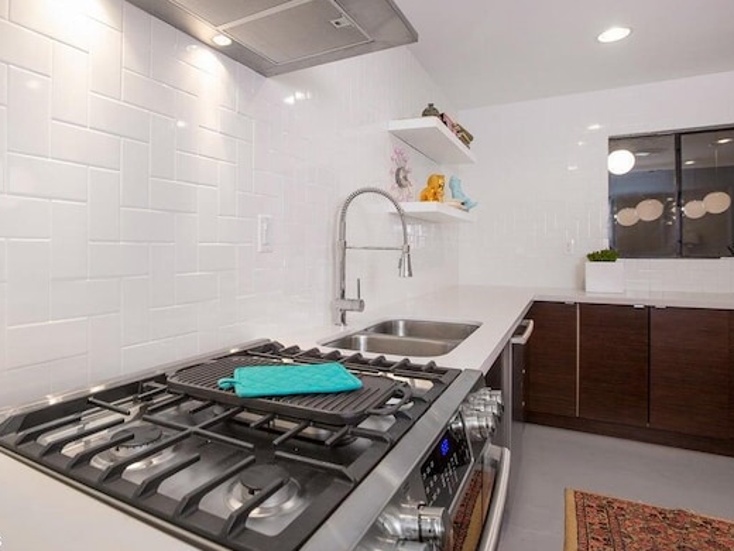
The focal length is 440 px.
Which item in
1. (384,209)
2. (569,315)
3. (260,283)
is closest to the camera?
(260,283)

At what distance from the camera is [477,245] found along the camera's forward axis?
3.85 metres

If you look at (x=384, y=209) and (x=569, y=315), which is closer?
(x=384, y=209)

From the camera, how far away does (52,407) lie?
760 millimetres

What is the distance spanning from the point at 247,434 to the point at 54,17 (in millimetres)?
860

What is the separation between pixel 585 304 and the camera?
2889 mm

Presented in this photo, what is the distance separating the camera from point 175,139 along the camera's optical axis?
1.08 meters

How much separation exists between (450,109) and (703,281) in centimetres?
225

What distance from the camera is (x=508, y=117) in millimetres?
3713

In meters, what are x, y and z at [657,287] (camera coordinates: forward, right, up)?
(3.27, 2.11, -0.09)

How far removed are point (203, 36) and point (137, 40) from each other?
18 cm

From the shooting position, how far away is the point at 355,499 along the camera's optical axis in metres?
0.51

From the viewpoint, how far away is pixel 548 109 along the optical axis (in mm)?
3565

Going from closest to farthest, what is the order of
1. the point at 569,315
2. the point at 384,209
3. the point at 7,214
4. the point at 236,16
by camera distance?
the point at 7,214, the point at 236,16, the point at 384,209, the point at 569,315

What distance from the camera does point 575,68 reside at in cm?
298

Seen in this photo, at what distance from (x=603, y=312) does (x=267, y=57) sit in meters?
2.55

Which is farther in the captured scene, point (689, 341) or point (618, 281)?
point (618, 281)

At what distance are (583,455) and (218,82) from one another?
2703 millimetres

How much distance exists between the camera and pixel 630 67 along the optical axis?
2.97 meters

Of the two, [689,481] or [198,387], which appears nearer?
[198,387]

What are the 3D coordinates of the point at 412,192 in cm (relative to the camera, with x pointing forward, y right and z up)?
(278, 28, 52)

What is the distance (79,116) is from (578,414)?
3090 mm

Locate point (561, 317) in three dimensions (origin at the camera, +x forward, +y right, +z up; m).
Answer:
(2.95, 1.28, -0.28)
